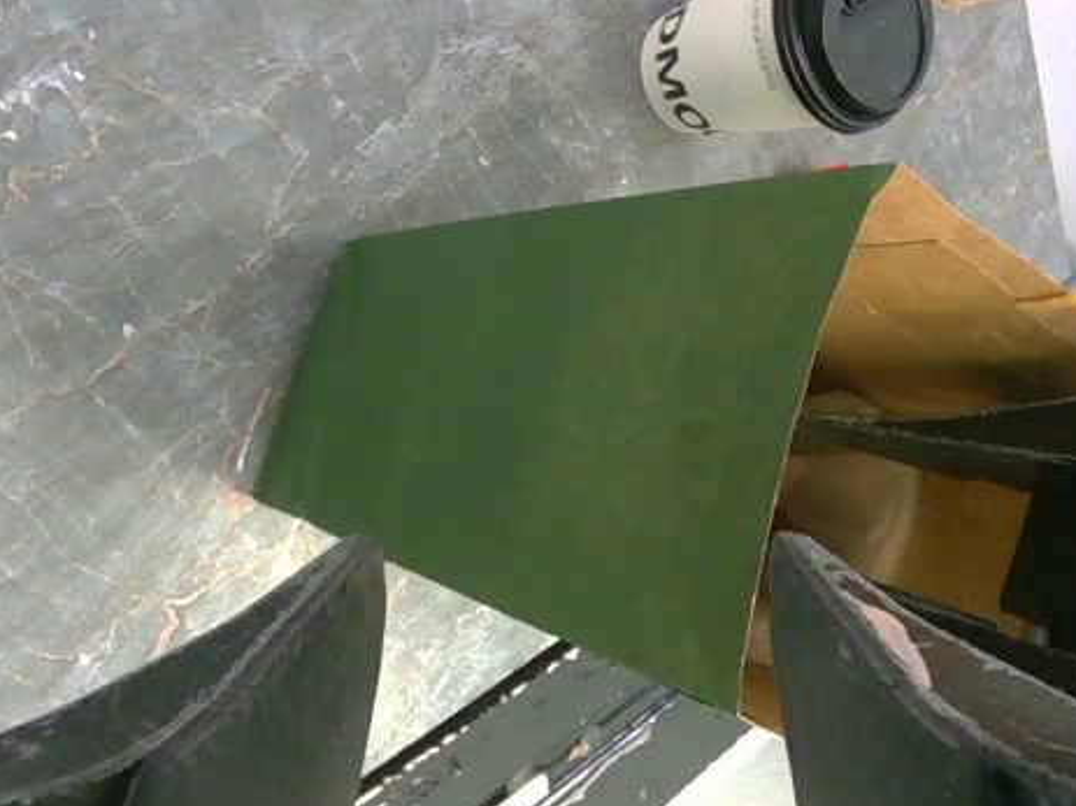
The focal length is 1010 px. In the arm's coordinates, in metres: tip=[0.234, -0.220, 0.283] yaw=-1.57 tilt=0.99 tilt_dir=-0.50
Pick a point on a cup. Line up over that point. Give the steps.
Cup: at (791, 52)
Going straight down, the gripper lands at: (139, 448)
Offset right in the picture ≈ 0.228 m
Offset up in the picture ≈ 0.155 m
Picture right, in the arm's axes = (cos(yaw), sin(yaw)) = (cos(-1.57), sin(-1.57)) = (0.001, -1.000)
Picture up, in the arm's axes = (-sin(yaw), cos(yaw)) = (1.000, 0.001)
Move = offset right * picture right + offset up * picture up = 0.228 * (0.001, -1.000) + 0.155 * (1.000, 0.001) = (0.155, -0.228) m
New position = tip + move = (0.234, -0.220) + (0.155, -0.228) = (0.389, -0.448) m
Length of the move = sqrt(0.155^2 + (-0.228)^2) = 0.276 m
Already lined up (within 0.02 m)? 0.276 >= 0.02, so no
